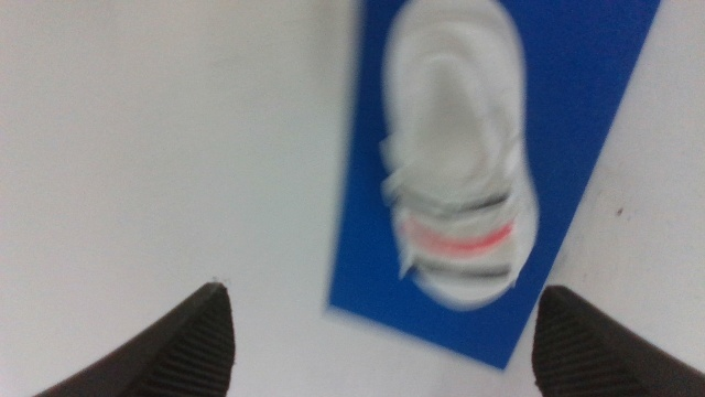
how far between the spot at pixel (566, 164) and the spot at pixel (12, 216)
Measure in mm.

Estimated: 320 millimeters.

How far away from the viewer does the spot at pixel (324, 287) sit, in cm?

26.7 centimeters, roughly.

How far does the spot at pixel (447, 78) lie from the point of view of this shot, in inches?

Around 7.8 inches.

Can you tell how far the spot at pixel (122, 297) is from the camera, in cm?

It's 31.4 centimeters away.

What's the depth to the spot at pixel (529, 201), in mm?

The spot at pixel (529, 201) sits about 211 millimeters away.

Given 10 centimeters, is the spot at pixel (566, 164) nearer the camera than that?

no

